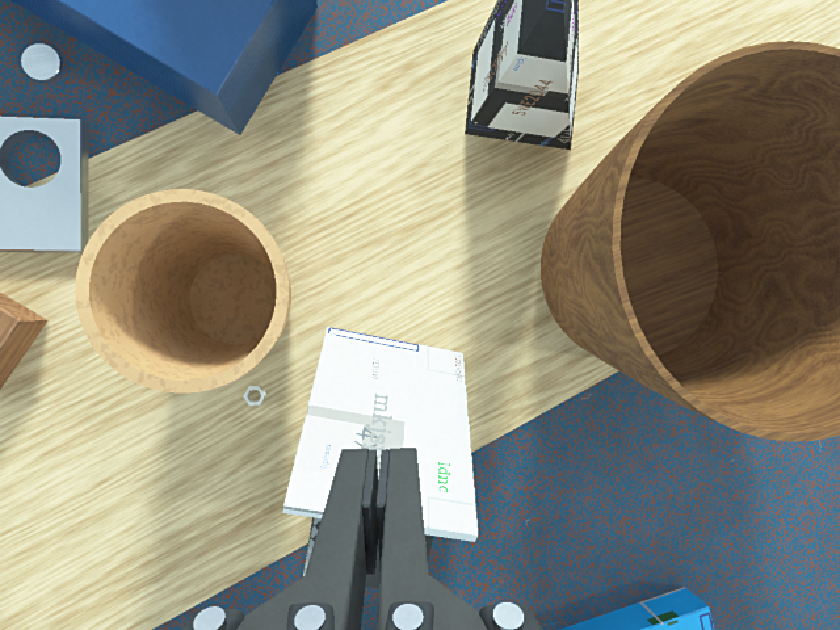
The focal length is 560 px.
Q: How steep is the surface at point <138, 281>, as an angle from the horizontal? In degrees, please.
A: Roughly 85 degrees.
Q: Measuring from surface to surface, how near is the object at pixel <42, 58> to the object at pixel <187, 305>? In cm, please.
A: Roughly 12 cm.
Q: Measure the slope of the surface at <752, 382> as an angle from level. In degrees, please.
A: Roughly 81 degrees.
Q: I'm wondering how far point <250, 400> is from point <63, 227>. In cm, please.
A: Roughly 13 cm.
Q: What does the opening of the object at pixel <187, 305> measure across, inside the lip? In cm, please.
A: Roughly 6 cm.
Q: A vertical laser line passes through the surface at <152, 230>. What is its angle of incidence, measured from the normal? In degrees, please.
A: Roughly 86 degrees.
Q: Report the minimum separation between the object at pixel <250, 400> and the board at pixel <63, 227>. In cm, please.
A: Roughly 11 cm.
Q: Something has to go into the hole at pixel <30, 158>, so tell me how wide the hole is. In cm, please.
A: Roughly 3 cm.
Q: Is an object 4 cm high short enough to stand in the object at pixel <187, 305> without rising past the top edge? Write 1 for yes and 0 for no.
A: 1
